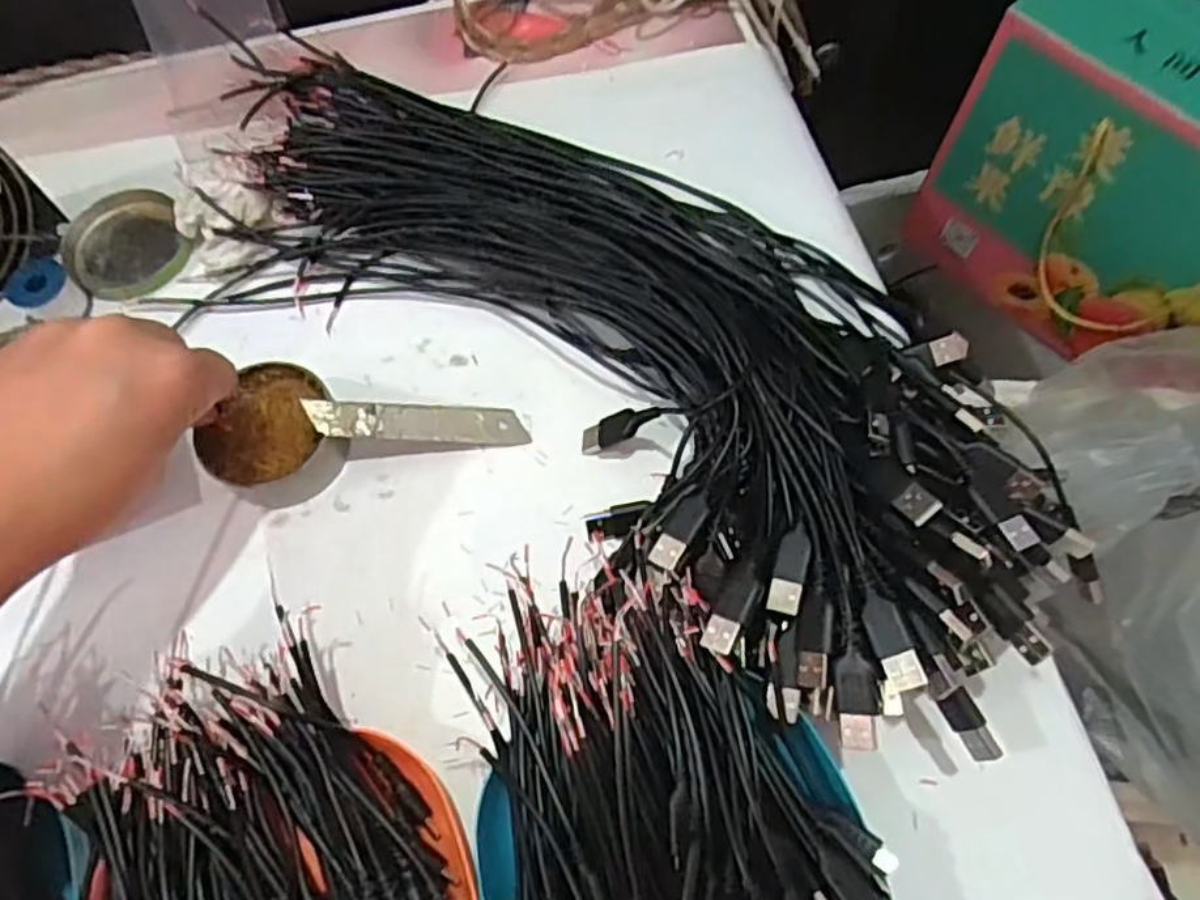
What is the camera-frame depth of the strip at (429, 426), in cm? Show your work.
Opposite edges: (308, 418), (526, 429)
Actual span parallel to the image plane: about 10.4 cm
Apparent span = sqrt((526 - 308)^2 + (429 - 418)^2) = 218 px
Focal length: about 810 px
Depth = focal length * actual span / apparent span = 810 * 10.4 / 218 = 38.6 cm
